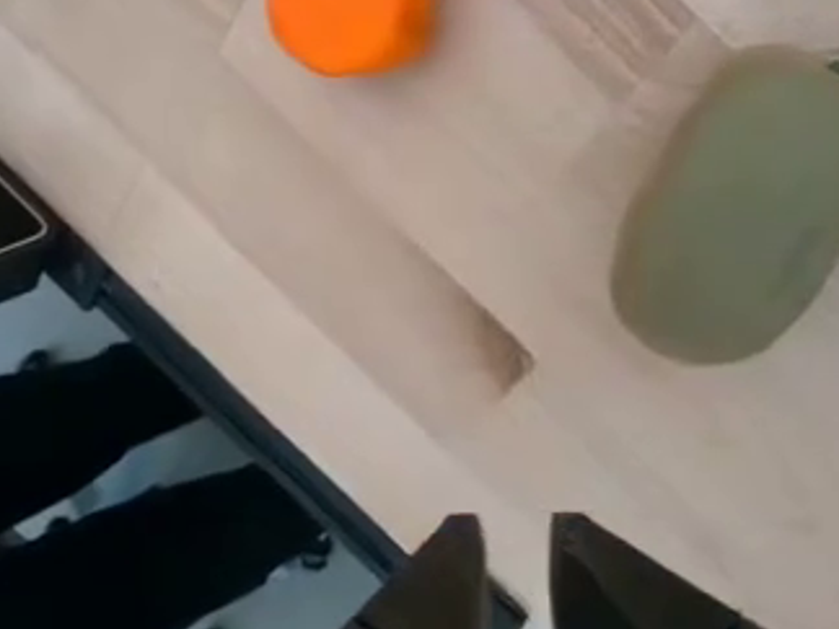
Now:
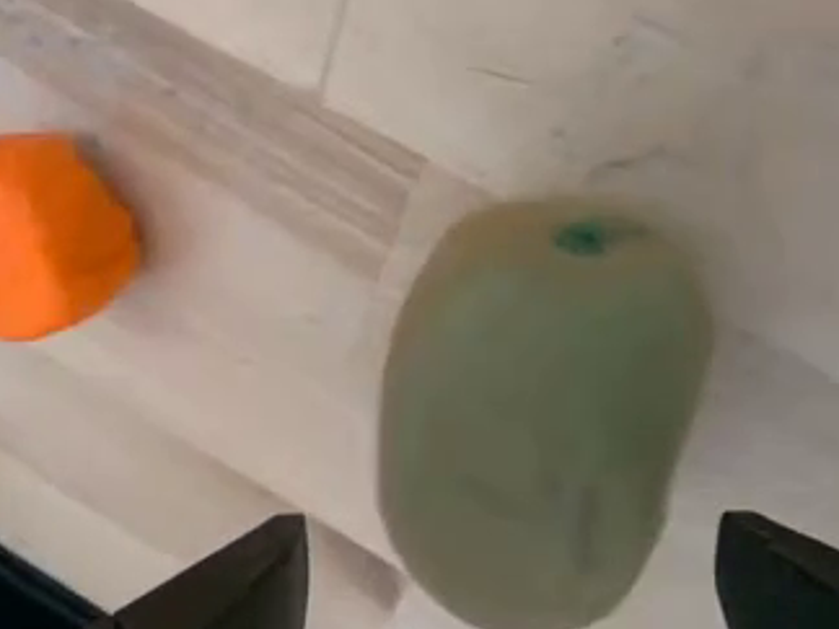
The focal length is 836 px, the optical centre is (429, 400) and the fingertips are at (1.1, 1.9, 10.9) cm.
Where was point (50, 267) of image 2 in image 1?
[396, 11]
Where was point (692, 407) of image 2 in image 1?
out of view
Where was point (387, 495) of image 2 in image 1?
[628, 241]
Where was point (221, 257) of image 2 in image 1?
[492, 60]
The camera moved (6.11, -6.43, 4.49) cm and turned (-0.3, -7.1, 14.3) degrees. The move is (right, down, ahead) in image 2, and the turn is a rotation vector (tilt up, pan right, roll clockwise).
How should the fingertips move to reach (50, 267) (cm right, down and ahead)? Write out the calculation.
Same point in image 1: (396, 11)
Lens distortion: small
With the camera's turn undone = (396, 11) rotated by (0.3, 7.1, -14.3) degrees = (403, 15)
Parallax in x = 403 - 50 = 353 px
Pixels from centre = 403 - 429 = -26 px
Depth = (focal length × move right - pixels from centre × move ahead) / parallax = (836 × 6.11 - (-26) × 4.49) / 353 = (5107.96 - (-116.74)) / 353 = 5224.7 / 353 = 14.8 cm
Right of the camera = (x - centre x) × depth / focal length = (50 - 429) × 14.8 / 836 = -6.7 cm
Down from the camera = (y - centre y) × depth / focal length = (267 - 400) × 14.8 / 836 = -2.4 cm
From the fingertips = (right, down, depth) - fingertips = (-6.7, -2.4, 14.8) - (1.1, 1.9, 10.9) = (-7.8, -4.3, 3.9) cm
Would closing now pinch that exact spot? no
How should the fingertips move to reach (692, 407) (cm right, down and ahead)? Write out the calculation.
Same point in image 1: out of view, so can't triangulate
Estimated depth ≈ 10.9 cm
Right of the camera = (x - centre x) × depth / focal length = (692 - 429) × 10.9 / 836 = 3.4 cm
Down from the camera = (y - centre y) × depth / focal length = (407 - 400) × 10.9 / 836 = 0.1 cm
From the fingertips = (right, down, depth) - fingertips = (3.4, 0.1, 10.9) - (1.1, 1.9, 10.9) = (2.3, -1.8, 0.0) cm
Would closing now pinch that exact spot? maybe
